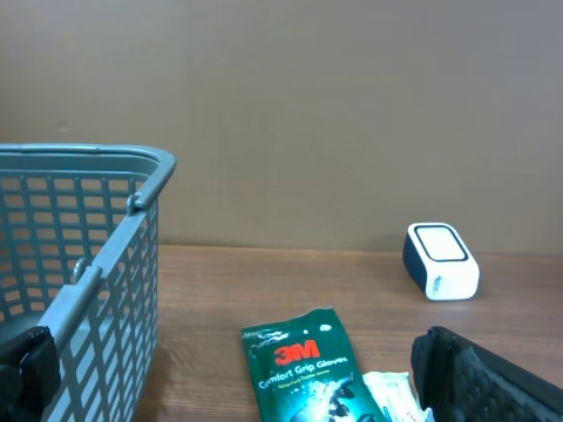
Which horizontal and vertical shift centers the end effector on the crinkled green glove packet?
77 mm right, 303 mm down
how far forward must the claw go to be level with the crinkled green glove packet
About 243 mm
